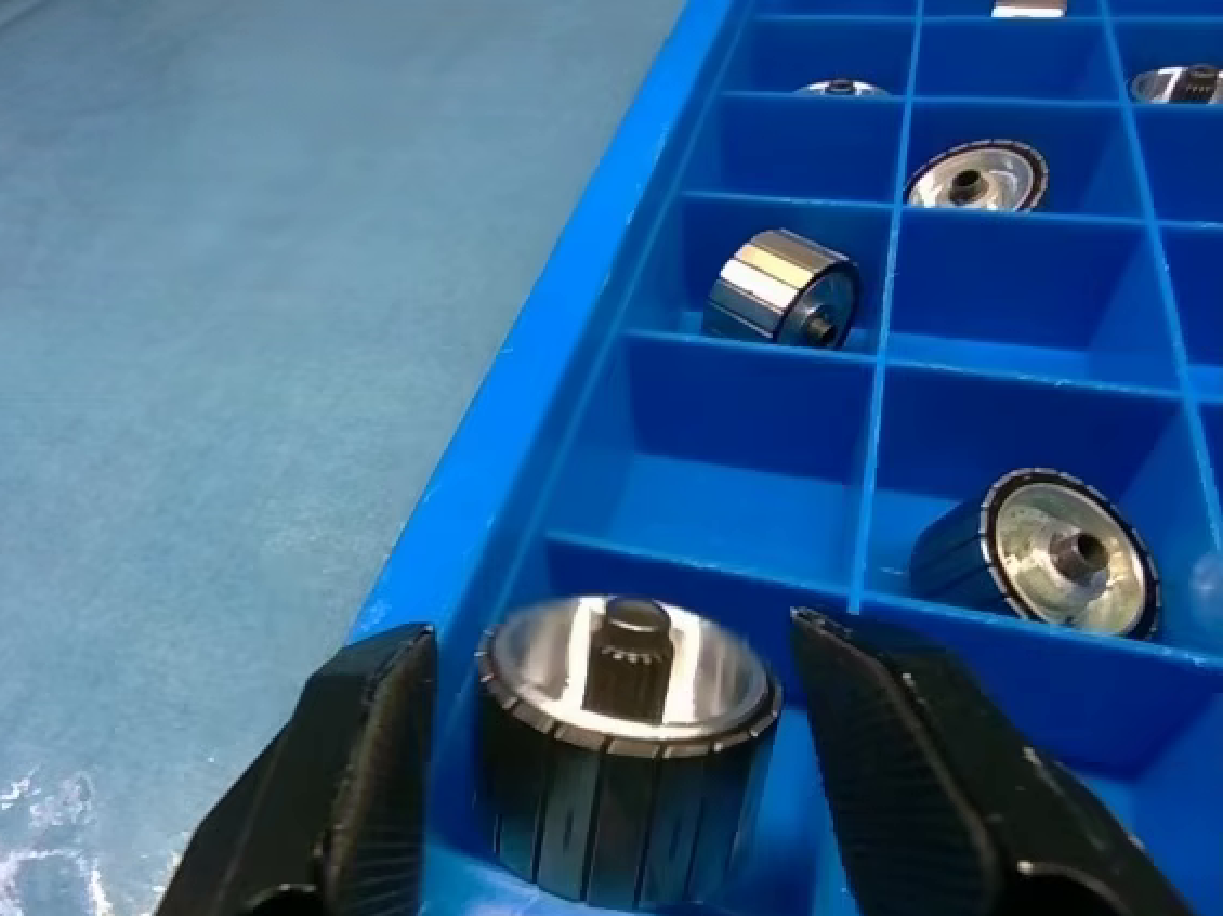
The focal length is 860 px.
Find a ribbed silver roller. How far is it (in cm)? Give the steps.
Location: (628, 713)
Endpoints: (629, 598), (629, 906)
Apparent size = 906 − 598 = 308 px
Real size ≈ 3.8 cm
Depth = focal length × real size / apparent size = 860 × 3.8 / 308 = 10.6 cm
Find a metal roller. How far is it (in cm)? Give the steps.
Location: (786, 291)
Endpoints: (719, 278), (858, 298)
Apparent size = √((858 − 719)² + (298 − 278)²) = 140 px
Real size ≈ 3.4 cm
Depth = focal length × real size / apparent size = 860 × 3.4 / 140 = 20.9 cm
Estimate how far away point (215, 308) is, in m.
0.29
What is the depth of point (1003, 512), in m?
0.15
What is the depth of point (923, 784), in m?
0.07
